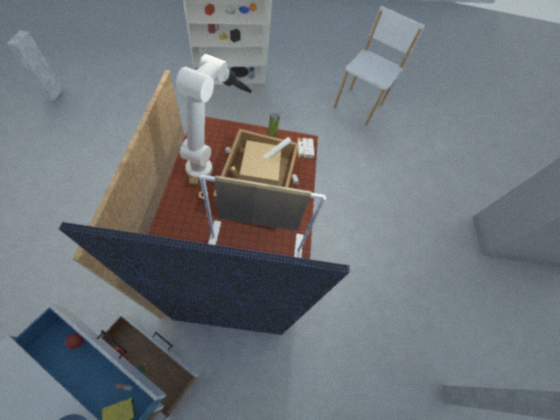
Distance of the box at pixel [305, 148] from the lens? 154 cm
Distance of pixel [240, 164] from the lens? 147 cm
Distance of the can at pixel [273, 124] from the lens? 150 cm
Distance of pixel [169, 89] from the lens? 143 cm
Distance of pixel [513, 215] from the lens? 218 cm
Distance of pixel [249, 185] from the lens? 87 cm
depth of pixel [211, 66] 126 cm
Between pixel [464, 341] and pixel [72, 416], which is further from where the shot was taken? Pixel [464, 341]
